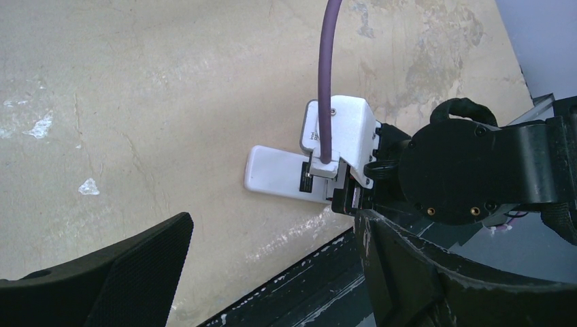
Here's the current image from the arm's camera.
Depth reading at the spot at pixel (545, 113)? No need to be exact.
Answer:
61 centimetres, roughly.
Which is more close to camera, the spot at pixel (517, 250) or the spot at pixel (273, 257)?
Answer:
The spot at pixel (273, 257) sits closer.
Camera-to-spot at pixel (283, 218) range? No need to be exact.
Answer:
Looks like 36 centimetres.
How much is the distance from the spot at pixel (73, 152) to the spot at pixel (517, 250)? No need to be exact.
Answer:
Straight line: 69 centimetres.
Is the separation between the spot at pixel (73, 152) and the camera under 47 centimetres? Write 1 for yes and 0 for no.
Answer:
1
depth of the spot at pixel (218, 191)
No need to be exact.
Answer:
Estimated at 33 centimetres.
